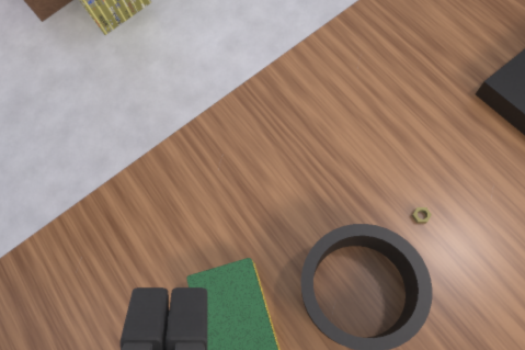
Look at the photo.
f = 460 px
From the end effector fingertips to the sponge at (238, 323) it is 25.7 cm.
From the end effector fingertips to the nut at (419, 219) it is 32.4 cm.
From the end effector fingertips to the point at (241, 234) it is 29.8 cm.
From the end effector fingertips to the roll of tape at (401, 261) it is 28.7 cm.
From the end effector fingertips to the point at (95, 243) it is 33.6 cm.
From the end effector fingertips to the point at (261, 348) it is 25.7 cm.
